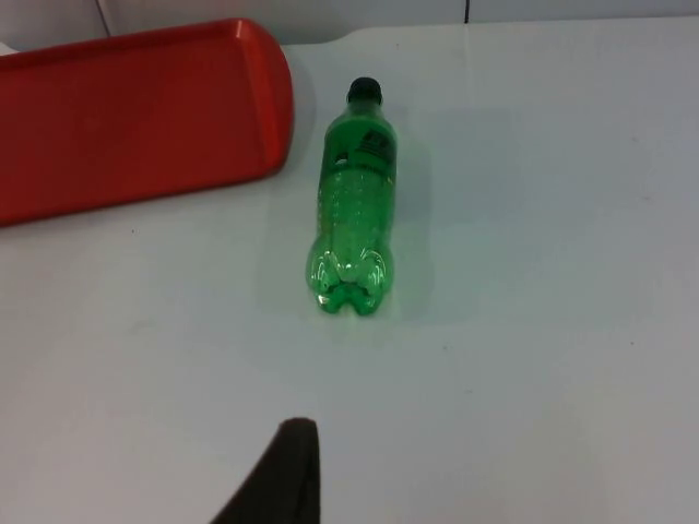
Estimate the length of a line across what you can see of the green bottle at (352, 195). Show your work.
Real span ~ 5.7 cm
Endpoints: (318, 195), (393, 197)
Apparent span = sqrt((393 - 318)**2 + (197 - 195)**2) = 75 px
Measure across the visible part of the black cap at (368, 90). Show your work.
Real span ~ 2.7 cm
Endpoints: (350, 89), (380, 91)
Apparent span = sqrt((380 - 350)**2 + (91 - 89)**2) = 30 px
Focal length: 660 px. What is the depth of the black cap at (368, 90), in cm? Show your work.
Distance from the camera = focal length * real span / apparent span = 660 * 2.7 / 30 = 59.4 cm
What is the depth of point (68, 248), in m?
0.544
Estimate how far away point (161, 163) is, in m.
0.603
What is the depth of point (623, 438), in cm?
41.4
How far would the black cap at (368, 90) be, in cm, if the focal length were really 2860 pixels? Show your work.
Distance from the camera = focal length * real span / apparent span = 2860 * 2.7 / 30 = 257.4 cm
